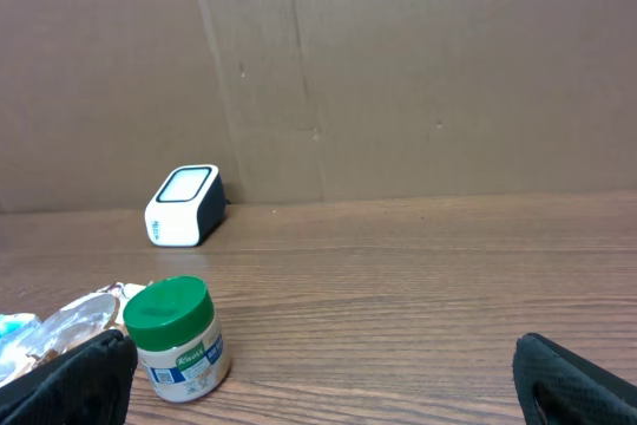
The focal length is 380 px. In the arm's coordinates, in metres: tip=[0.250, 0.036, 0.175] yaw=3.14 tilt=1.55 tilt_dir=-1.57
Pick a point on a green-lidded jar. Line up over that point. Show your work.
Green-lidded jar: pixel (168, 314)
Spot straight below the gripper: below the image
Gap right in the image: about -0.139 m
Gap up in the image: about 0.156 m
Image right, in the arm's axes = (cos(yaw), sin(yaw)) = (cos(3.14), sin(3.14)) = (-1.000, 0.002)
Image up, in the arm's axes = (-sin(yaw), cos(yaw)) = (-0.002, -1.000)
Move = gap right * image right + gap up * image up = -0.139 * (-1.000, 0.002) + 0.156 * (-0.002, -1.000) = (0.139, -0.156) m
Goal = tip + move = (0.250, 0.036) + (0.139, -0.156) = (0.389, -0.120) m
Distance to move = sqrt(0.139^2 + (-0.156)^2) = 0.209 m
Lined up already (within 0.02 m)? 0.209 >= 0.02, so no
